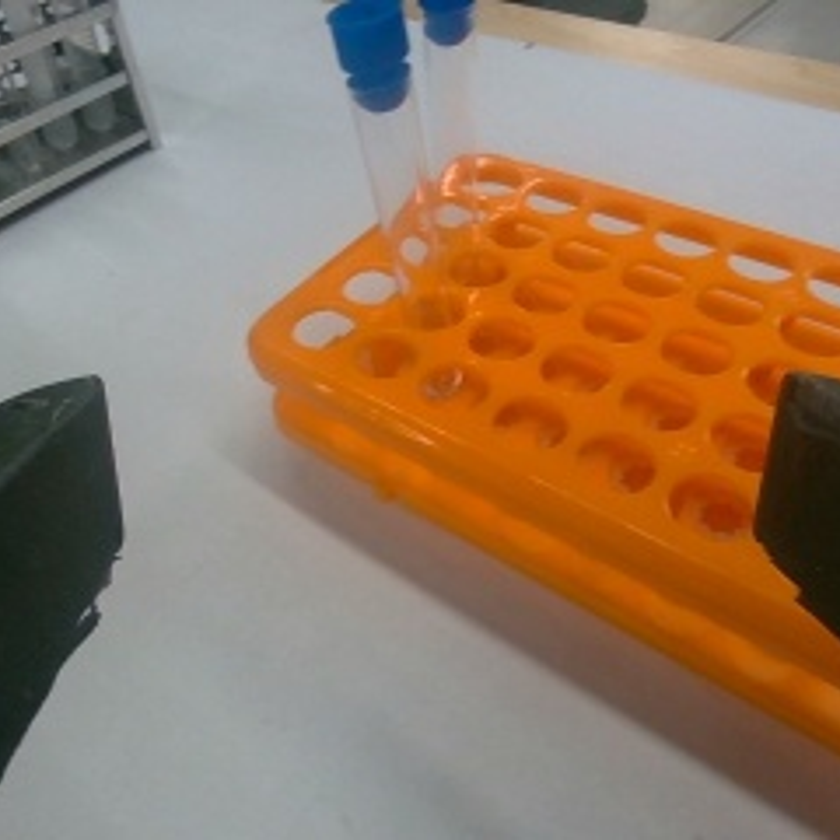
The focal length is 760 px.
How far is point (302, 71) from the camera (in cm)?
45.3
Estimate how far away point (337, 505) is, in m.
0.233
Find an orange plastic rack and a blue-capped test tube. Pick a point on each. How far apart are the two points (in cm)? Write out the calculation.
Orange plastic rack: at (558, 421), depth: about 18.6 cm
Blue-capped test tube: at (418, 257), depth: about 19.8 cm
Offset across the image: about 5.4 cm
Depth offset = 19.8 - 18.6 = 1.2 cm
Straight-line distance = sqrt(offset across the image^2 + depth offset^2) = sqrt(5.4^2 + 1.2^2) = 5.5 cm
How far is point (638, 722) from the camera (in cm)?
18.1
